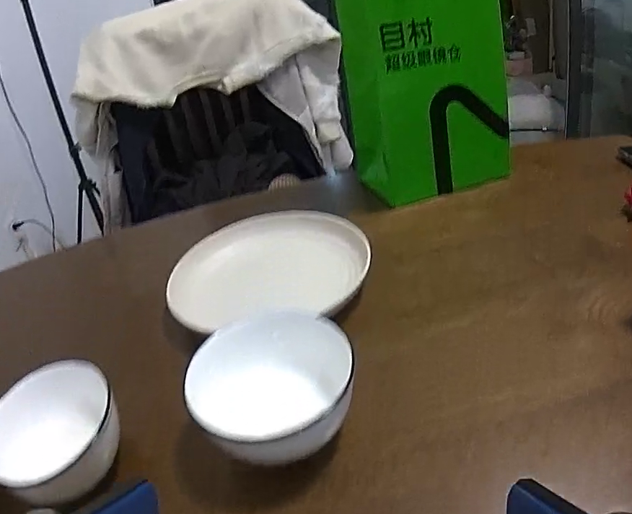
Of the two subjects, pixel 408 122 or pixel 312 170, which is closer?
pixel 408 122

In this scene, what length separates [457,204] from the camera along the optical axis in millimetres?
624

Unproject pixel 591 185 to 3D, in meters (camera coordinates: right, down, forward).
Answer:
(0.354, -0.105, 0.631)

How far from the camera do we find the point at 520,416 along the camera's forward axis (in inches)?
14.00

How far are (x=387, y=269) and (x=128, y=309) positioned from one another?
276 millimetres

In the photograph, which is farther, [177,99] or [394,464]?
[177,99]

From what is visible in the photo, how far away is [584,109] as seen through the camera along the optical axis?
2.337 m

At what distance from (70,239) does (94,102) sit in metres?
0.736

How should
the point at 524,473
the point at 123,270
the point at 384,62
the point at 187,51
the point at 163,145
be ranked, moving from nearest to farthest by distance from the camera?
the point at 524,473
the point at 384,62
the point at 123,270
the point at 187,51
the point at 163,145

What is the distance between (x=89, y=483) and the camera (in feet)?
1.086

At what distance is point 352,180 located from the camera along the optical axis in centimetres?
71.6

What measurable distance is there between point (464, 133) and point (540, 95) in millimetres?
2553

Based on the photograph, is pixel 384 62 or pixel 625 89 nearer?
pixel 384 62

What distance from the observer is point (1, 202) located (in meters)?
1.512

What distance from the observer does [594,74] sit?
89.04 inches

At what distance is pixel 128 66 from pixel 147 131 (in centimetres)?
18.6

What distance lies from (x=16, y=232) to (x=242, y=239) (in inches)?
52.49

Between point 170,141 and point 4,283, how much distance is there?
0.791m

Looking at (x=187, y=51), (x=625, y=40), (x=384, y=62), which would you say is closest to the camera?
(x=384, y=62)

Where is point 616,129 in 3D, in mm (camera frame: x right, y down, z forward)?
(1524, -725, 2424)

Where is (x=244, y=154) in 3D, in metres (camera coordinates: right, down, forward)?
(-0.184, -0.270, 1.385)

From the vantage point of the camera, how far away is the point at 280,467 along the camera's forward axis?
0.354 m

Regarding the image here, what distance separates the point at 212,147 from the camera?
4.645 ft
